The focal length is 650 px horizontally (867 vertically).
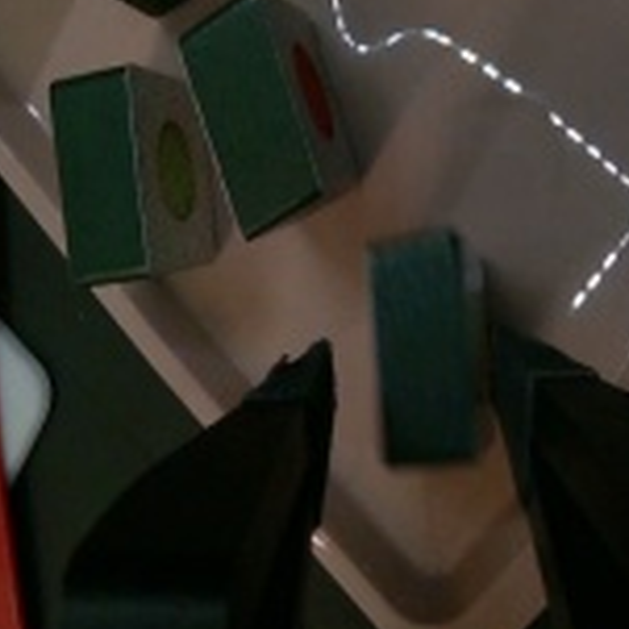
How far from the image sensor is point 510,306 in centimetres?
16.3

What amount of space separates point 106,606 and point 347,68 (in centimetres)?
12.3

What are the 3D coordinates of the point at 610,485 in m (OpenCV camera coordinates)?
(0.040, 0.017, 0.084)

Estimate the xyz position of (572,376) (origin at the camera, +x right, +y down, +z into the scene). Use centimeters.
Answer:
(4.5, 0.8, 11.1)

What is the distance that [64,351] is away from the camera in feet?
0.65

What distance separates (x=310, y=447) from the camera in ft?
0.40

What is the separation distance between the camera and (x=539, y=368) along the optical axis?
0.383ft

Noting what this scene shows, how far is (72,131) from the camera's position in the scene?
0.14 m

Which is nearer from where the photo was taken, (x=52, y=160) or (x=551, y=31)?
(x=551, y=31)

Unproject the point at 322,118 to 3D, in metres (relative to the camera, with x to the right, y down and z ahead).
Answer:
(0.002, -0.034, 0.150)

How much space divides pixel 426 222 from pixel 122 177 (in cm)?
7.4

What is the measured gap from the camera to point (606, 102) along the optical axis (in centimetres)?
15.3

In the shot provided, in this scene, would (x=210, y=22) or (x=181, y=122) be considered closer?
(x=210, y=22)

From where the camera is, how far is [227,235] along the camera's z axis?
0.18 meters

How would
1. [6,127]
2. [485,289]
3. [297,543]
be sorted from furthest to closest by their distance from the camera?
[6,127] > [485,289] > [297,543]

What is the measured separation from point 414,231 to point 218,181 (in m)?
0.05

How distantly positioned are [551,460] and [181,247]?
9.3cm

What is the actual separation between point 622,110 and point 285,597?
4.56 inches

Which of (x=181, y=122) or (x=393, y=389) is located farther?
(x=181, y=122)

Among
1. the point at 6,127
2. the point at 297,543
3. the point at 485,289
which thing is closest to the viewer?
the point at 297,543

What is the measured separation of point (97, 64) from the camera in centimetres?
18.7

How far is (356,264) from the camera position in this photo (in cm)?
17.2

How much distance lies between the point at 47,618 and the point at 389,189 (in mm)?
142
